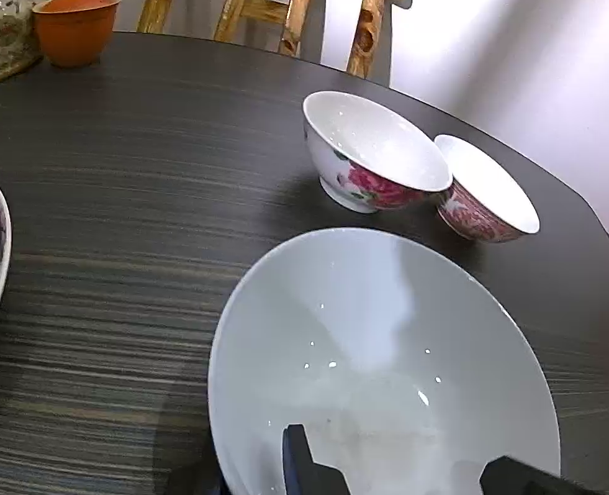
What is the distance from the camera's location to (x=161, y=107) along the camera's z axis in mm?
284

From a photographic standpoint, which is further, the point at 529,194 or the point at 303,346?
the point at 529,194

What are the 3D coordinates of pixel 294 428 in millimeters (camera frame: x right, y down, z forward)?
(-2, 54, 105)

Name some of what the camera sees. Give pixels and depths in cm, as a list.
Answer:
- large pale bowl (386, 376): 16.6 cm
- dark tabletop (138, 202): 20.5 cm

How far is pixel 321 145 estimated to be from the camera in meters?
0.226

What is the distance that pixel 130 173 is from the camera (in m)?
0.220

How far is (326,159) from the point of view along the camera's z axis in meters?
0.229

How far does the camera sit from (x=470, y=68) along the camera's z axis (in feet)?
2.105

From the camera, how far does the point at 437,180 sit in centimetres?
25.5

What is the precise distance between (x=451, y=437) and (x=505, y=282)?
183mm

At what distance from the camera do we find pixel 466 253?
294 millimetres

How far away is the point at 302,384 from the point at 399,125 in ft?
0.740

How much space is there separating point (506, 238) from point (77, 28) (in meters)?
0.409

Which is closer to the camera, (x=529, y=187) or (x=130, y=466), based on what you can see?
(x=130, y=466)

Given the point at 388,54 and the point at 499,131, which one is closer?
the point at 388,54

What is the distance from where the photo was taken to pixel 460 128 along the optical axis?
51.5cm

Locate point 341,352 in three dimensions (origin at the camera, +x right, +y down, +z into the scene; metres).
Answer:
(0.017, 0.045, 0.161)

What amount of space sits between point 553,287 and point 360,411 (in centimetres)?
29.7
